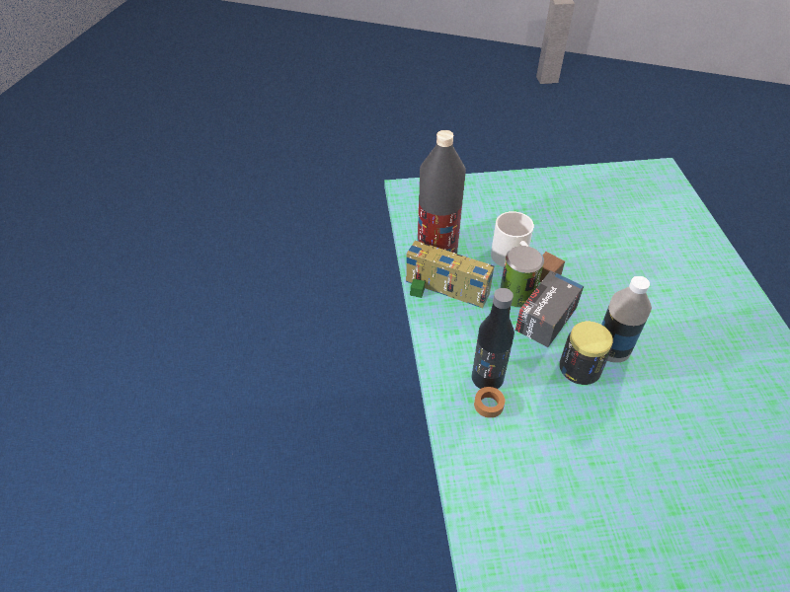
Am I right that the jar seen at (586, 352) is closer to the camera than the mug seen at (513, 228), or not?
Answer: yes
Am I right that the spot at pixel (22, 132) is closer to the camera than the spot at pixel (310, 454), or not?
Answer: no
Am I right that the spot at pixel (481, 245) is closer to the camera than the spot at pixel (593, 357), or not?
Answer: no
